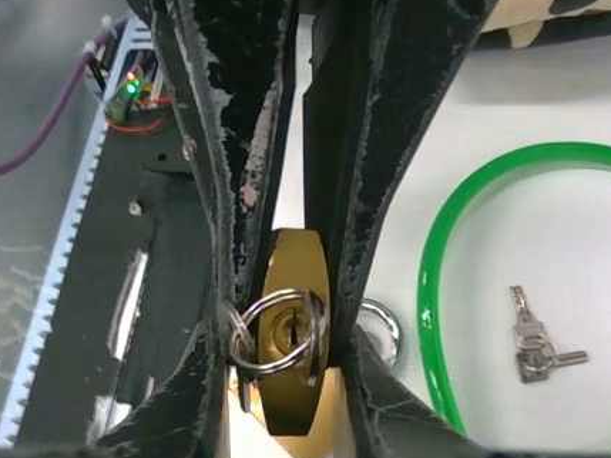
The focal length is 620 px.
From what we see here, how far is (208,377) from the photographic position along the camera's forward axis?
0.102 meters

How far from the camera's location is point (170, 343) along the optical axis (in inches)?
14.68

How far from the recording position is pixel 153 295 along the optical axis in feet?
1.270

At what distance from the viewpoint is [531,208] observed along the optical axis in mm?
396

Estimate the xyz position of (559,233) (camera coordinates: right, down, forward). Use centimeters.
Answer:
(15.8, 0.4, 38.6)

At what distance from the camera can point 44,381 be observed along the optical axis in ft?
1.205

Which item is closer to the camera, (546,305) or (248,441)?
(248,441)

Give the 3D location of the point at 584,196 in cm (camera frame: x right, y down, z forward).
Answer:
(17.8, -2.0, 39.6)

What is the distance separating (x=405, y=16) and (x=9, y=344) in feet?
1.214

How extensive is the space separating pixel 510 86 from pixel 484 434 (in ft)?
0.788

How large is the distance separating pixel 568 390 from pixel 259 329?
29.1 centimetres

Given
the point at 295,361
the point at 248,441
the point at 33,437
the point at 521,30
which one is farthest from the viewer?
the point at 521,30

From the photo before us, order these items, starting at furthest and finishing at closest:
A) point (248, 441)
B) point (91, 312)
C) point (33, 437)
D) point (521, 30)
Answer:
point (521, 30) → point (91, 312) → point (33, 437) → point (248, 441)

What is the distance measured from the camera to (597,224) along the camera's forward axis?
15.24 inches

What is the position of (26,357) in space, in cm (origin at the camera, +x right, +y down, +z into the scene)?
(-17.4, 8.1, 37.5)

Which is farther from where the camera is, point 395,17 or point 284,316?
point 284,316

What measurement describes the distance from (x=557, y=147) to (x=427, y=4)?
1.132 feet

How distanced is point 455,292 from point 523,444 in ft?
0.311

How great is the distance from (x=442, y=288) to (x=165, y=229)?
182 millimetres

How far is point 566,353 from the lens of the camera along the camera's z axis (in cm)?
35.2

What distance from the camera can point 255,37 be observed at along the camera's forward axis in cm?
8.6

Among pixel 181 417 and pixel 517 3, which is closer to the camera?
pixel 181 417

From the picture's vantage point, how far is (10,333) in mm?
383
